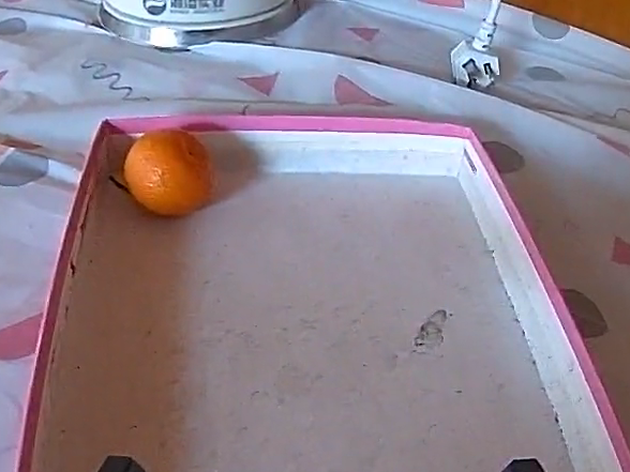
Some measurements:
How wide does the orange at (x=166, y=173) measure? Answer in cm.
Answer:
approximately 3.8 centimetres
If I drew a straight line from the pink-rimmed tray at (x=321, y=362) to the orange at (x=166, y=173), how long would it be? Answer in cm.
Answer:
approximately 10.5 centimetres
